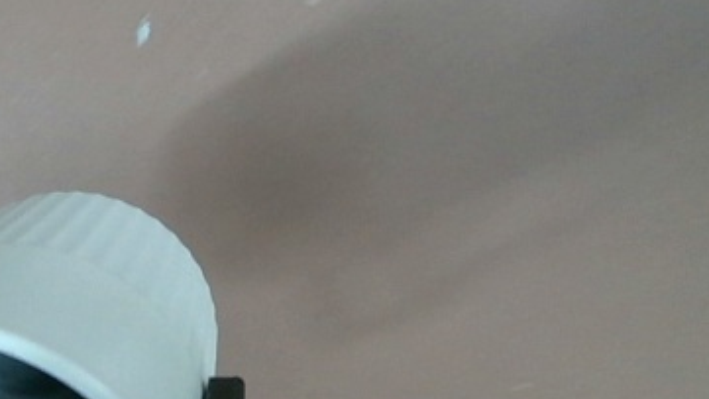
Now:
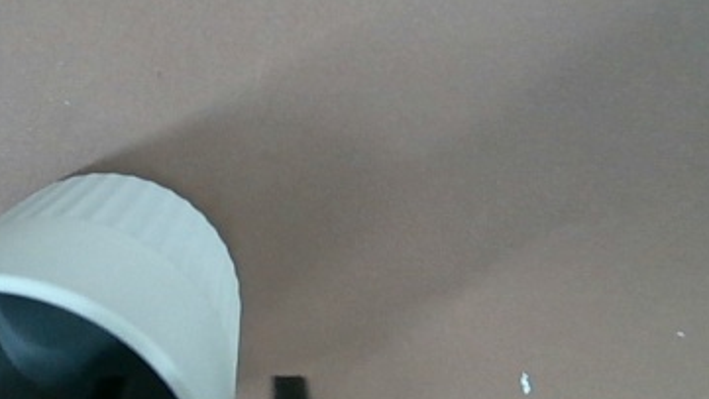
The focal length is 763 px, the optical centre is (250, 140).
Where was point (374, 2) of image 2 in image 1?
[292, 145]
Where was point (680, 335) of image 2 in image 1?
[523, 381]
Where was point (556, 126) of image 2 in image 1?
[427, 233]
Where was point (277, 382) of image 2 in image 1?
on the gripper
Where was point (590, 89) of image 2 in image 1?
[451, 206]
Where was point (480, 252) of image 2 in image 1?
[374, 322]
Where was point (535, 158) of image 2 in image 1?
[412, 255]
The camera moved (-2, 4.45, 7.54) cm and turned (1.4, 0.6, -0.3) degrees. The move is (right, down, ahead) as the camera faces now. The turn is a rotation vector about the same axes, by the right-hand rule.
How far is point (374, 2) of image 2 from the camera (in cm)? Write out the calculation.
Match in image 1: (292, 145)
Lens distortion: small
Corrected for the turn = (292, 145) rotated by (-1.4, -0.6, 0.3) degrees = (284, 164)
Disparity in y = 164 - 2 = 162 px
Pixels from centre = 164 - 140 = 24 px
Depth = (focal length · move down - pixels from centre · move ahead) / disparity = (763 · 4.45 - 24 · 7.54) / 162 = (3395.35 - 180.96) / 162 = 3214.39 / 162 = 19.8 cm
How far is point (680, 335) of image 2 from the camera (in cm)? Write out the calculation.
Match in image 1: (523, 381)
Lens distortion: small
Corrected for the turn = (523, 381) rotated by (-1.4, -0.6, 0.3) degrees = (515, 402)
Disparity in x = 515 - 680 = -165 px
Pixels from centre = 515 - 250 = 265 px
Depth = (focal length · move right - pixels from centre · move ahead) / disparity = (763 · (-2) - 265 · 7.54) / (-165) = (-1526 - 1998.1) / (-165) = -3524.1 / (-165) = 21.4 cm
